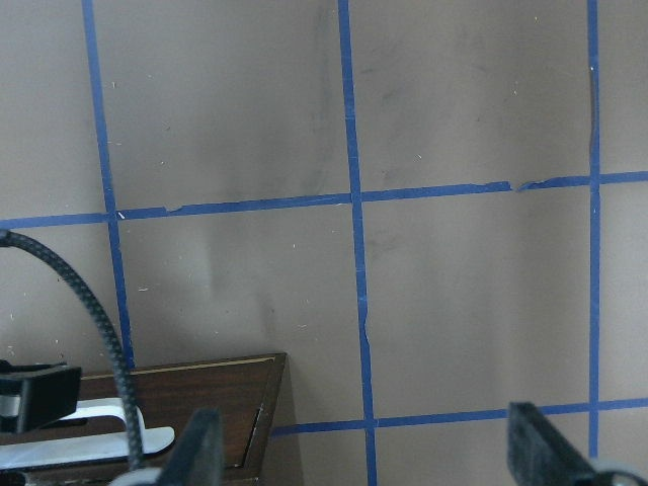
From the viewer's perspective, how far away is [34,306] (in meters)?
0.48

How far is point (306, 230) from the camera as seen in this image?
0.47 m

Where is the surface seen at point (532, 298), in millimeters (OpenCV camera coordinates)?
(212, 55, 482)

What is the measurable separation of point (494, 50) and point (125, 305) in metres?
0.45

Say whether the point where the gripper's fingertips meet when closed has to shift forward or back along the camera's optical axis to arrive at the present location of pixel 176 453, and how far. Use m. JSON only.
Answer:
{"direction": "back", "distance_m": 0.042}

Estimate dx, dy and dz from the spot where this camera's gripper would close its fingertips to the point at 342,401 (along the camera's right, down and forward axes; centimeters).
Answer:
(0.6, 10.8, 33.5)

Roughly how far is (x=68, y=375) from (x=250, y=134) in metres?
0.28

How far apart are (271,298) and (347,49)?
0.839 ft

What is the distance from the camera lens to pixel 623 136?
46.1 centimetres

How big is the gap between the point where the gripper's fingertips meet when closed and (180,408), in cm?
27.4

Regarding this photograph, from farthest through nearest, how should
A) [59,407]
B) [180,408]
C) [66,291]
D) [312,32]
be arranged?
1. [66,291]
2. [312,32]
3. [180,408]
4. [59,407]

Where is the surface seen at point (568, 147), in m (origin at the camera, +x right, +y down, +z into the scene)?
(0.240, -0.096, 0.462)

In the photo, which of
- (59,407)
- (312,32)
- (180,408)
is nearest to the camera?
(59,407)

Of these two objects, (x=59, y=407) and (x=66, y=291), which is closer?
(x=59, y=407)

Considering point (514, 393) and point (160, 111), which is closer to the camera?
point (160, 111)

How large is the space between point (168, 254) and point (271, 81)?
200mm

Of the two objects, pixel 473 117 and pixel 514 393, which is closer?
pixel 473 117

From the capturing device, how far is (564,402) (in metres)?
0.50

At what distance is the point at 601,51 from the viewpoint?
451 mm

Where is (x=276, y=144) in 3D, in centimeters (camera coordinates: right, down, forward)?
(-4.7, -9.8, 46.1)

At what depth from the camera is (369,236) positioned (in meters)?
0.47

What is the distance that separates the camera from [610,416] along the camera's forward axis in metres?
0.50

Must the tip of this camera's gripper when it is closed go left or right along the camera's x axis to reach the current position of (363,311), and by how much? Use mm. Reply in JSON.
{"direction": "right", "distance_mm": 27}

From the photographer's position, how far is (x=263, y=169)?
0.46m

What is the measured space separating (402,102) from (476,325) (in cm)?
23.8

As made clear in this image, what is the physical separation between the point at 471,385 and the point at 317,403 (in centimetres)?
16.3

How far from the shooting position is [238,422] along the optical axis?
35.4 cm
